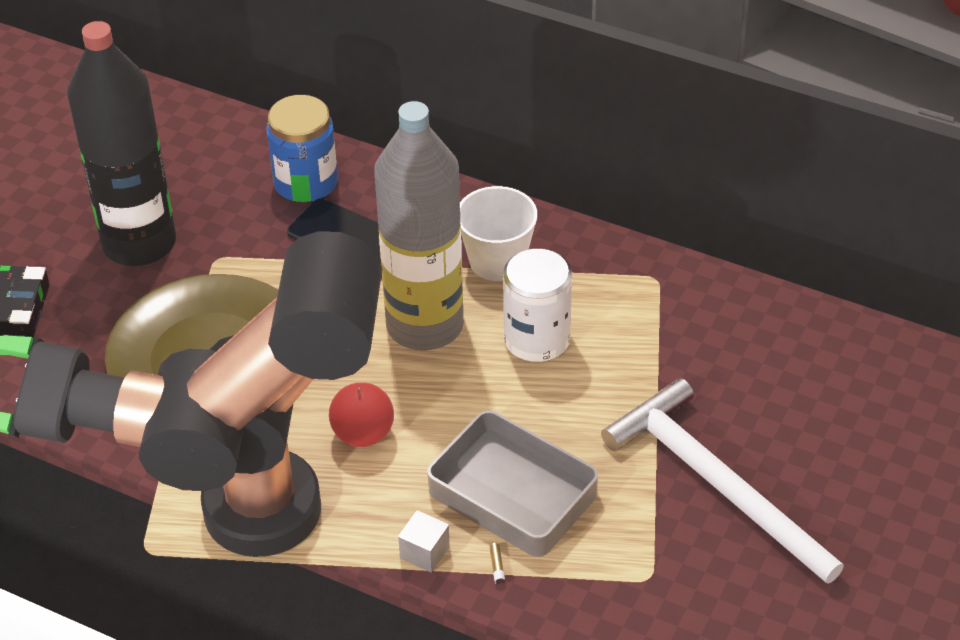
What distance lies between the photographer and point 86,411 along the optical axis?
1817mm

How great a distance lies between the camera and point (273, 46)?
100.83 inches

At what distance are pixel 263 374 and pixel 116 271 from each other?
21.13 inches

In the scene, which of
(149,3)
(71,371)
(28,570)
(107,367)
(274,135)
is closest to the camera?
(71,371)

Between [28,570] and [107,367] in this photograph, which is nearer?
[107,367]

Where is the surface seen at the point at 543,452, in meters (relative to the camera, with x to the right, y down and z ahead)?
(0.067, 0.139, 2.019)

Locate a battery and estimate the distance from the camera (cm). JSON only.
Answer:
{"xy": [497, 563], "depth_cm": 192.7}

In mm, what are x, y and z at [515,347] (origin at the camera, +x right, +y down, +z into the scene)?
(39, 30, 2115)

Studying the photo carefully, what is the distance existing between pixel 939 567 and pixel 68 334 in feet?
3.216

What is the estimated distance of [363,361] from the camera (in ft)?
5.683

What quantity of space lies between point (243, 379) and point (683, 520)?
1.634 feet

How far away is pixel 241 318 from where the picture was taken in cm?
217.1

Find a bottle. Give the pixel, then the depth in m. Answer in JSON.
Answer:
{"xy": [420, 234], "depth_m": 2.008}

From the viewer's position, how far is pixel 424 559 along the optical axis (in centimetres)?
192.3

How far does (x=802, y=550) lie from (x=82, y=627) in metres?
0.730

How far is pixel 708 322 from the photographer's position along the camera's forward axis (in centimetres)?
216.2

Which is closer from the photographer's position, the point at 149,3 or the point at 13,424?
the point at 13,424

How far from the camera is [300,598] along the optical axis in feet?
9.842

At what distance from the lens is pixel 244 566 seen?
9.984 feet
